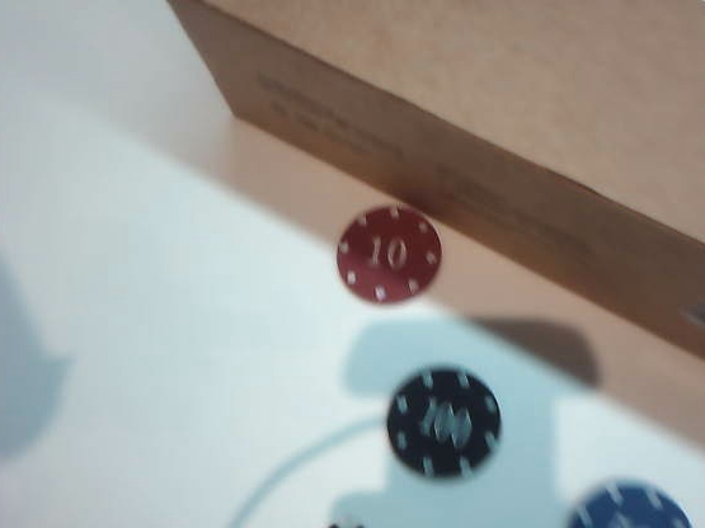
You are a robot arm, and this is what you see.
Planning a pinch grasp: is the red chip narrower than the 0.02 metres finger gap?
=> No.
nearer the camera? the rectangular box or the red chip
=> The rectangular box.
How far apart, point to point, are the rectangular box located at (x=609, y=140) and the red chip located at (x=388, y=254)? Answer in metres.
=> About 0.091 metres.
